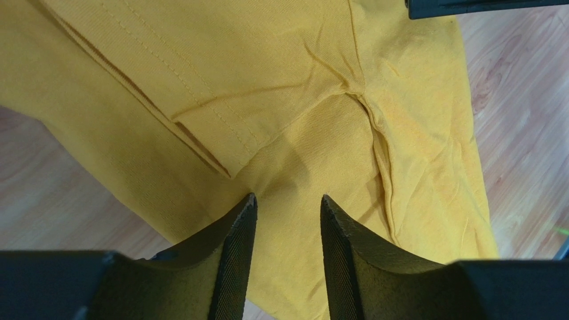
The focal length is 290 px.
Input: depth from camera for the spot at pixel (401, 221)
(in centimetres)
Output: approximately 21.5 centimetres
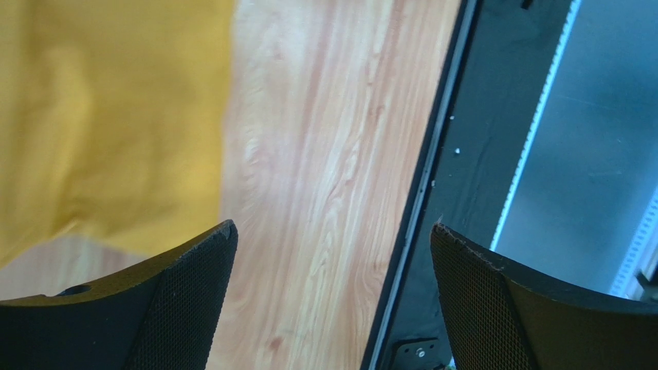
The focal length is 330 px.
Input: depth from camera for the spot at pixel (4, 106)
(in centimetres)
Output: approximately 20.6 centimetres
